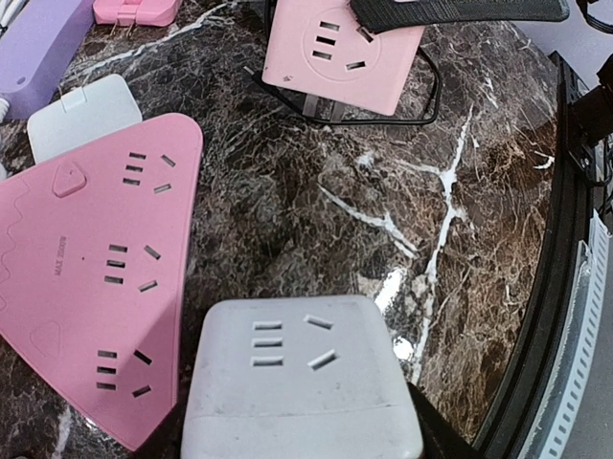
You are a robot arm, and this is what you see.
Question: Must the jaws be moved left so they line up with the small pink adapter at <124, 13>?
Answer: yes

